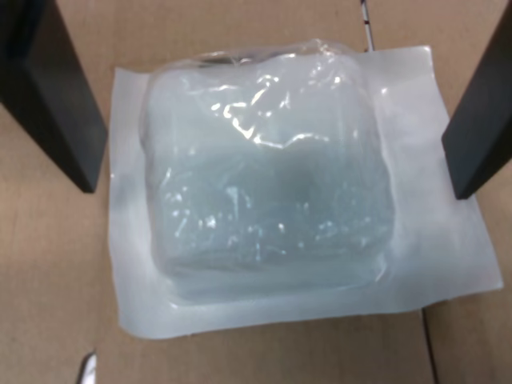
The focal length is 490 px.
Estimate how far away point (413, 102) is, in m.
0.136
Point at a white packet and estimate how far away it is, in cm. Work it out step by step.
Location: (408, 247)
Edges: (110, 208), (445, 164)
Apparent span = sqrt((445 - 110)^2 + (208 - 164)^2) = 338 px
Physical span: about 8.6 cm
Distance from the camera = focal length * physical span / apparent span = 490 * 8.6 / 338 = 12.5 cm
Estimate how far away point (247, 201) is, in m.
0.100
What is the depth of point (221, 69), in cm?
11.0
